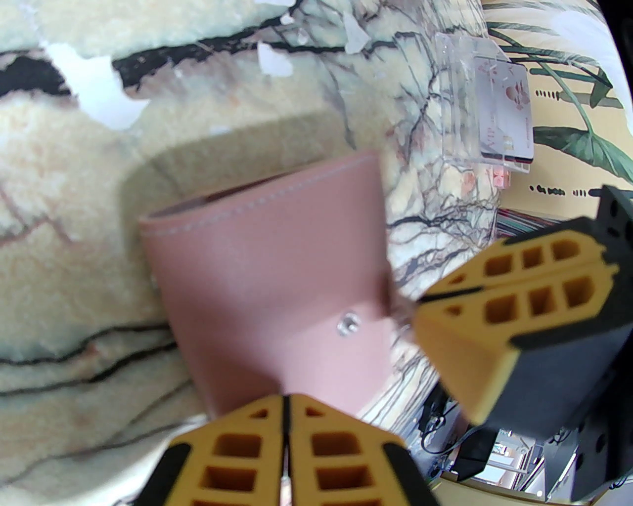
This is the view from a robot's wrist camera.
How far is the pale credit card at pixel (506, 136) laterally from where the fingertips are? No need to be exact. -> Right: 20 centimeters.
The wallet at pixel (271, 273) is the target. How far do I shift sideways and vertically to align? No need to be exact. -> Right: 0 centimeters, up: 4 centimeters.
How much further along its pointing direction must the tool tip go to reach the level of the pale credit card at pixel (506, 136)? No need to be exact. -> 16 centimeters.
What's the camera's distance to the wallet at pixel (271, 273)? No need to be exact. -> 8 centimeters.
